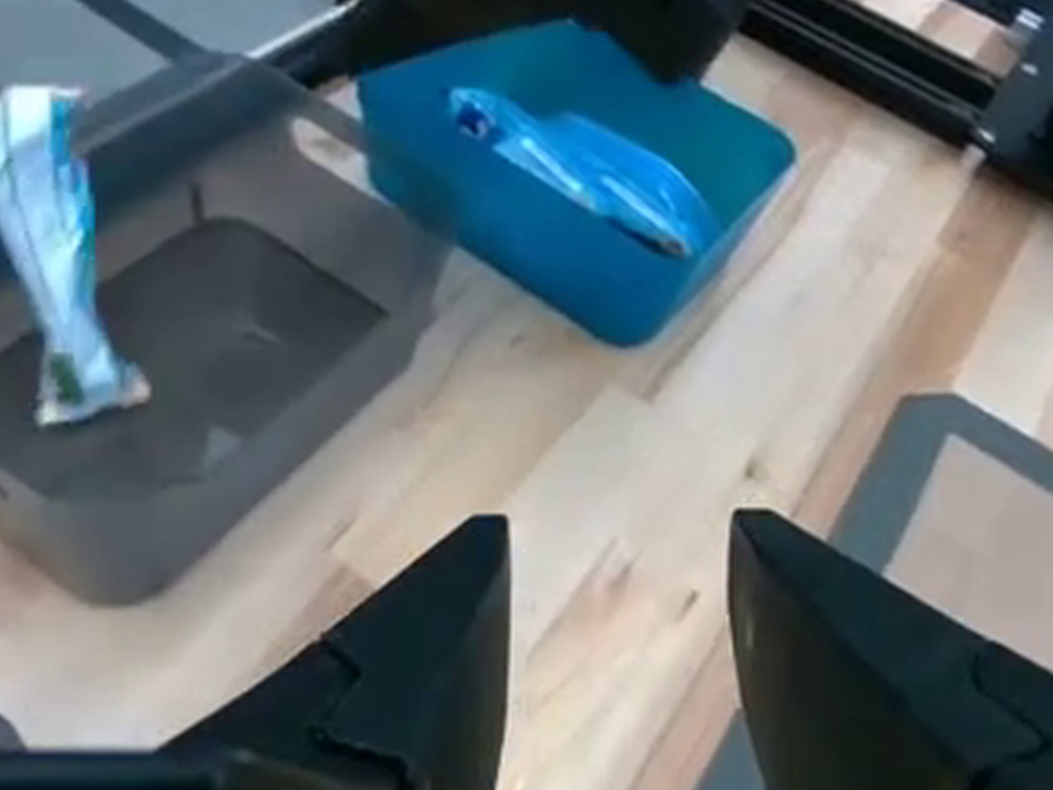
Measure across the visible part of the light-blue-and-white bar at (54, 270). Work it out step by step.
Physical span ≈ 12.0 cm
Endpoints: (12, 86), (89, 417)
Span in the image = √((89 − 12)² + (417 − 86)²) = 340 px
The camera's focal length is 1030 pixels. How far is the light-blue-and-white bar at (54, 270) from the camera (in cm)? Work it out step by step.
Depth = focal length × physical span ÷ span in the image = 1030 × 12.0 ÷ 340 = 36.4 cm
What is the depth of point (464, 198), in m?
0.474
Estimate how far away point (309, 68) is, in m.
0.541
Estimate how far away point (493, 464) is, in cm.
41.9
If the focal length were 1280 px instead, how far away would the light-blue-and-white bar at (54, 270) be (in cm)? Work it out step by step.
Depth = focal length × physical span ÷ span in the image = 1280 × 12.0 ÷ 340 = 45.2 cm
